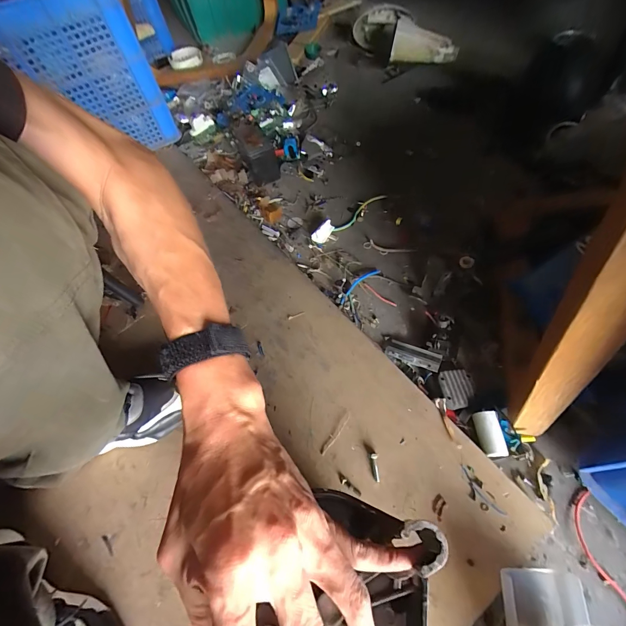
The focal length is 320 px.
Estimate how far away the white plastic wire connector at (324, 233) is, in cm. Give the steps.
Endpoints: (311, 240), (331, 221)
Physical size ≈ 5.9 cm
Size in the image = √((331 - 311)² + (240 - 221)²) = 28 px
Depth = focal length · physical size / size in the image = 320 · 5.9 / 28 = 67.4 cm
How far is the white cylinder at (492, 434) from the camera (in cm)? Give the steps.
Endpoints: (483, 411), (497, 458)
Physical size ≈ 6.8 cm
Size in the image = √((497 - 483)² + (458 - 411)²) = 49 px
Depth = focal length · physical size / size in the image = 320 · 6.8 / 49 = 44.4 cm
